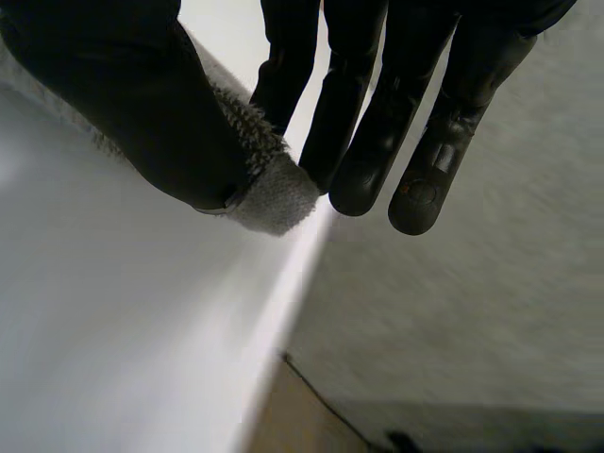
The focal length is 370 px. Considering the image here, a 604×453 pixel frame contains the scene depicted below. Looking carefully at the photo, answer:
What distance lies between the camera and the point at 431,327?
2.934ft

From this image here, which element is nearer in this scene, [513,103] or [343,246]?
[513,103]

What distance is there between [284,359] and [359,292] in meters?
0.376

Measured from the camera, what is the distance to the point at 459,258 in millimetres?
767

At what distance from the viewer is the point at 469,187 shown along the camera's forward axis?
680 mm

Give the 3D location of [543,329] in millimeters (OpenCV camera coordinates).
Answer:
(534, 233, 805)

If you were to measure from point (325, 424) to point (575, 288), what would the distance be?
805 mm

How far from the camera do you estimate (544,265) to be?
0.722m

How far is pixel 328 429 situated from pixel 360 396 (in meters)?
0.157

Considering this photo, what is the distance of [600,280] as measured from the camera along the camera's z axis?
2.314 ft

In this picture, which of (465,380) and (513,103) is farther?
(465,380)

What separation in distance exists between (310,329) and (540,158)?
678 mm

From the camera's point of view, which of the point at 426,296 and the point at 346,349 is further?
the point at 346,349

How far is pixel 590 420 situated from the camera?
0.914 metres

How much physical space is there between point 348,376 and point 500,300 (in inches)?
19.60

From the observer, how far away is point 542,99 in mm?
570

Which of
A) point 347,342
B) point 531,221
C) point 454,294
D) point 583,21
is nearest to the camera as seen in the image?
point 583,21

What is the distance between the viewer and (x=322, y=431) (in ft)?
3.733

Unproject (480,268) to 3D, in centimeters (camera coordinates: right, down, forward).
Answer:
(37.7, 9.3, 76.6)

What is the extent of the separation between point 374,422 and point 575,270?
78.2cm

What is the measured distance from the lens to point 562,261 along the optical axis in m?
0.708

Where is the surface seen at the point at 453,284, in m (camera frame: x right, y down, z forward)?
(0.337, 0.133, 0.806)

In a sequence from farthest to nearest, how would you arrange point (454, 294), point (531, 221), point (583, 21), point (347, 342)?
point (347, 342) → point (454, 294) → point (531, 221) → point (583, 21)
